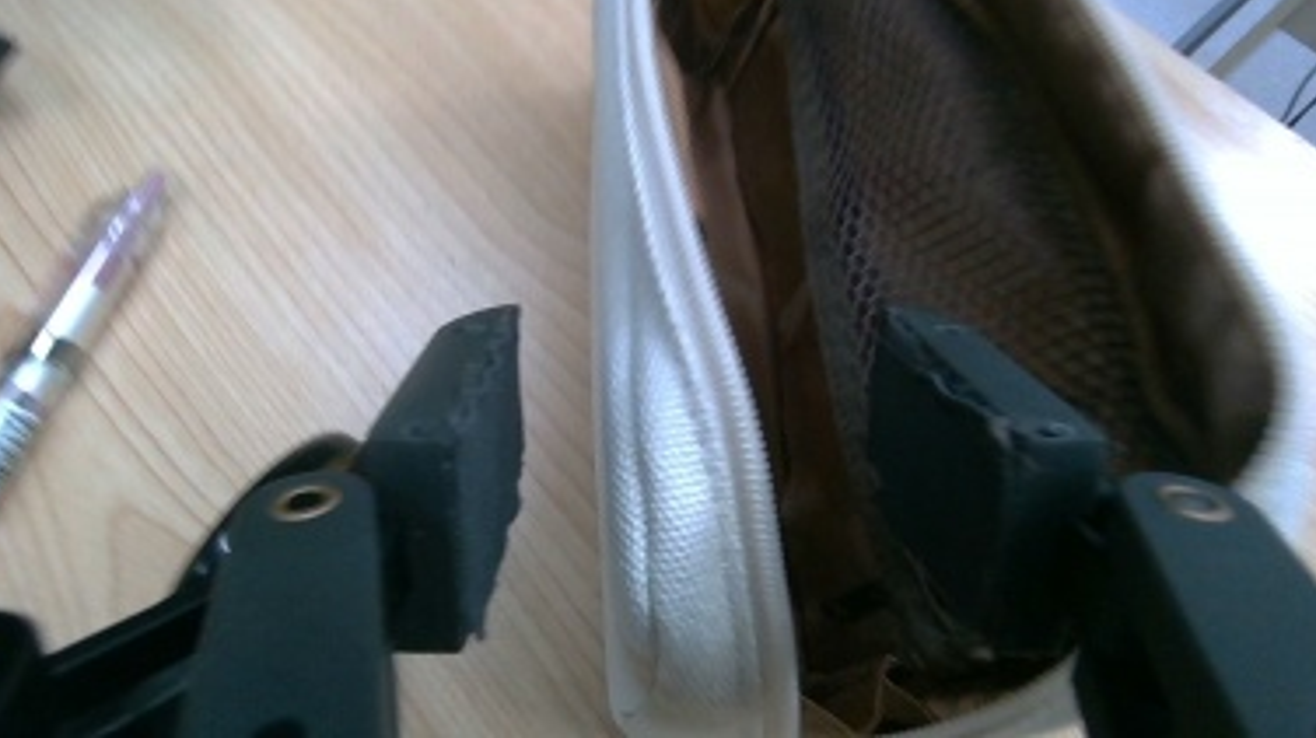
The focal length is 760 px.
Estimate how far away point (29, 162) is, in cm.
19.9
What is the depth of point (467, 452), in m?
0.073
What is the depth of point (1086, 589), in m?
0.070
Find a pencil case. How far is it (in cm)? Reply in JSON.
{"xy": [887, 134], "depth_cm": 17.2}
